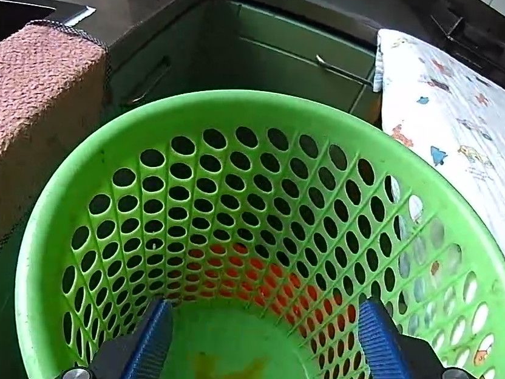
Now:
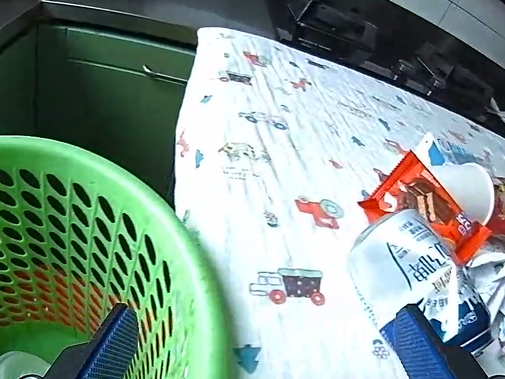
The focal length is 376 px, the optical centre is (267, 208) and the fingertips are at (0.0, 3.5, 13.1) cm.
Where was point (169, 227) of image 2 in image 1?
[465, 214]
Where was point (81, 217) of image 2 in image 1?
[353, 194]
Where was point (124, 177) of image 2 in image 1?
[419, 162]
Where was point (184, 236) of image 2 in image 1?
[480, 225]
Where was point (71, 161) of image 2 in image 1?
[363, 134]
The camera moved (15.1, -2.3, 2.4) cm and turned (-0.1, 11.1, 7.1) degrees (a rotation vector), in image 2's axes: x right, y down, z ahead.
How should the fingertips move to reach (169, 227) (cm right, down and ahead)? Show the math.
In image 1: (465, 214)
Lens distortion: too large to triangulate
Depth: about 22.9 cm
Right of the camera = (x - centre x) * depth / focal length = (169 - 267) * 22.9 / 376 = -6.0 cm
Down from the camera = (y - centre y) * depth / focal length = (227 - 208) * 22.9 / 376 = 1.2 cm
From the fingertips = (right, down, depth) - fingertips = (-6.0, 1.2, 22.9) - (0.0, 3.5, 13.1) = (-6.0, -2.3, 9.8) cm
Between the fingers? no
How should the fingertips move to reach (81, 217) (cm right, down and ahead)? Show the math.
In image 1: (353, 194)
Lens distortion: too large to triangulate
Depth: about 26.4 cm
Right of the camera: about -14.3 cm
Down from the camera: about 0.7 cm
From the fingertips = (right, down, depth) - fingertips = (-14.3, 0.7, 26.4) - (0.0, 3.5, 13.1) = (-14.3, -2.8, 13.3) cm
Between the fingers? no
